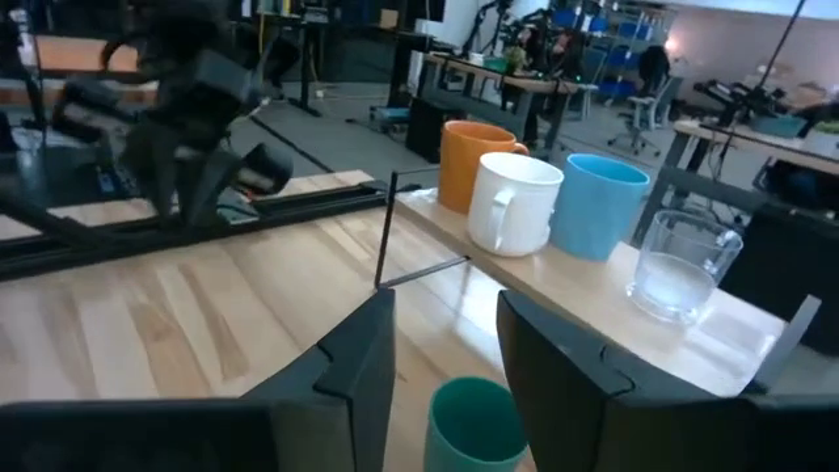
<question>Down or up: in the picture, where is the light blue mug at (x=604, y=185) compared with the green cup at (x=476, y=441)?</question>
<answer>up</answer>
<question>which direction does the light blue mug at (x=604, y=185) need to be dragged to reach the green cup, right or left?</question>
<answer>left</answer>
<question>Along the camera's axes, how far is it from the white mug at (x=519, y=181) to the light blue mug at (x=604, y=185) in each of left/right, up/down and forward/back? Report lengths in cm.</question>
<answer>right by 9.1 / down by 0.1 / forward by 2.1</answer>
